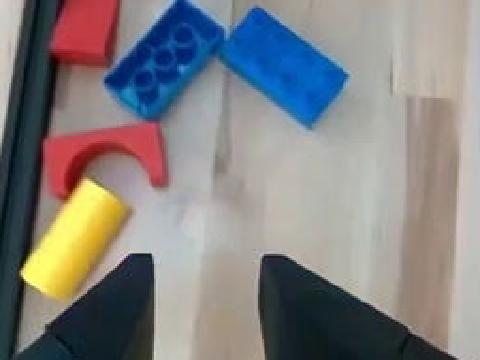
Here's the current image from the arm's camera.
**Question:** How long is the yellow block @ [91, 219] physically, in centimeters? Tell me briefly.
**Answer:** The longest measurement of the yellow block @ [91, 219] is around 6.0 cm.

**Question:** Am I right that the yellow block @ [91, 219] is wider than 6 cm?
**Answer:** No

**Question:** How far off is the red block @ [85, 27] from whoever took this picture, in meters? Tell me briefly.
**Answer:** From the lens, the red block @ [85, 27] is about 0.333 m away.

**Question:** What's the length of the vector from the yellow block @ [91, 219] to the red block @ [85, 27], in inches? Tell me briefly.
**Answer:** A string stretched from the yellow block @ [91, 219] to the red block @ [85, 27] would measure 4.2 in.

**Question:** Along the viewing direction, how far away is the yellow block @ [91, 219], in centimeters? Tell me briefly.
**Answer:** The yellow block @ [91, 219] has a depth from the camera of 31.0 cm.

